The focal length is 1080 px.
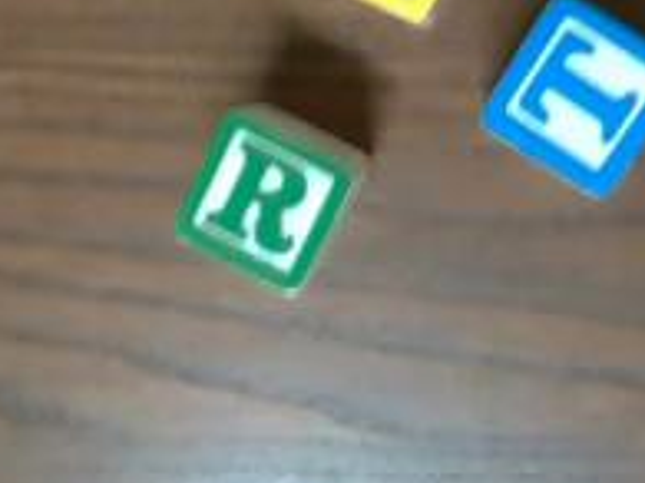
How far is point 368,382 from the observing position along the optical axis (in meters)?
0.26

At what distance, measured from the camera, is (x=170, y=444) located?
0.27m

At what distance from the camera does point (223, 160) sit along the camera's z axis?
22.3 centimetres

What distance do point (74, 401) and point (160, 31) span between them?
0.09m

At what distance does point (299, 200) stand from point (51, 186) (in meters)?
0.07

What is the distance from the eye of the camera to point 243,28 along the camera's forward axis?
0.25 metres

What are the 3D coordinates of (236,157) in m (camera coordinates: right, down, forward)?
(-0.017, -0.017, 0.222)

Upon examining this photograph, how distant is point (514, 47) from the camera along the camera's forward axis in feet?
0.79

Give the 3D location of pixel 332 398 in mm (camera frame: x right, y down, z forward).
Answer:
(3, 38, 259)

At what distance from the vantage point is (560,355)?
0.814ft

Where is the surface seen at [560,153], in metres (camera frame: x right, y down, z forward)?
(0.047, -0.017, 0.211)

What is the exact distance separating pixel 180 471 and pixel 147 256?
5.4cm

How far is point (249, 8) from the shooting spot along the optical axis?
9.74 inches

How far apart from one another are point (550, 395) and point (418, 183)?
5.9 centimetres

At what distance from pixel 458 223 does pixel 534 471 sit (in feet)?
0.20

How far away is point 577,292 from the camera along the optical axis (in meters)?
0.24

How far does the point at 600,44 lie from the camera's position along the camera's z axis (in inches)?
8.14

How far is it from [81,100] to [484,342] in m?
0.11
